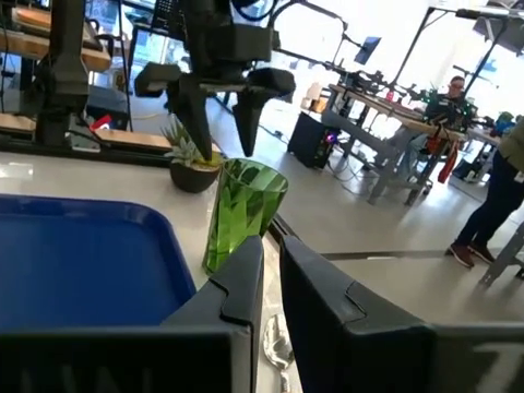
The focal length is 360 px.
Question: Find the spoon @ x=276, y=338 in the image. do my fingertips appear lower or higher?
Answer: Higher

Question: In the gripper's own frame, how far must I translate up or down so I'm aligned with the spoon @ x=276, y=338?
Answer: 26.0 cm down

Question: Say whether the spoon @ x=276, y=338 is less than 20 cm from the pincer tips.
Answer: No

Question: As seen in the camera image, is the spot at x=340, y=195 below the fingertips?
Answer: No

